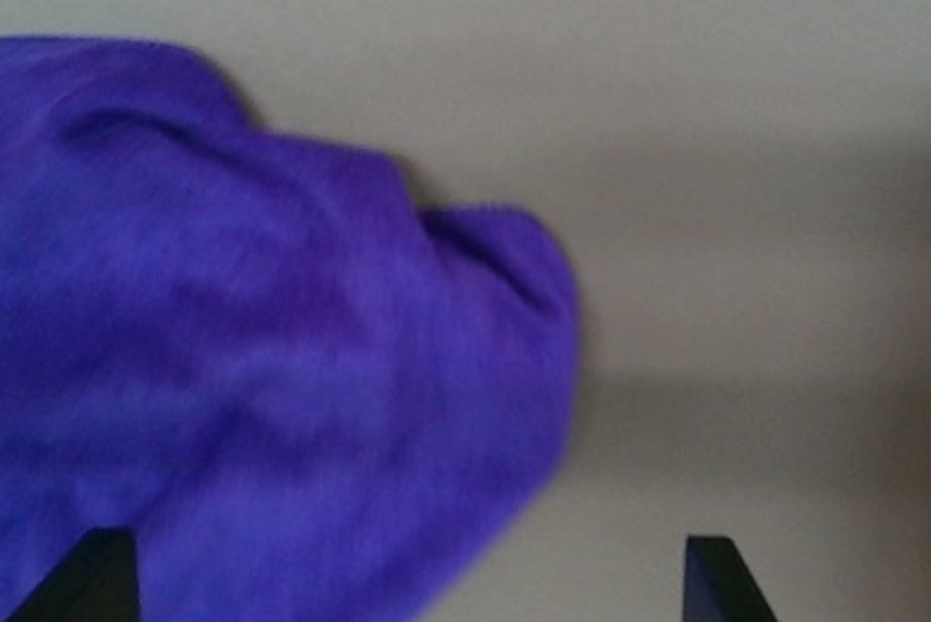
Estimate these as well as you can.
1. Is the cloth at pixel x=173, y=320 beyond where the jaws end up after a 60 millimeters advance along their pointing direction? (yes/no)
Yes.
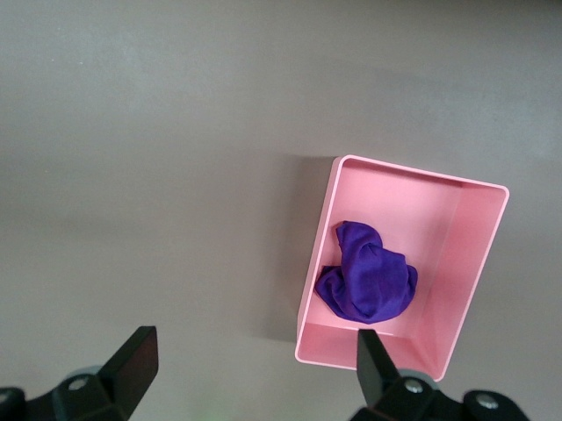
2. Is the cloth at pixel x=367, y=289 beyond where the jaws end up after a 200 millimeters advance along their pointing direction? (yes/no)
Yes.
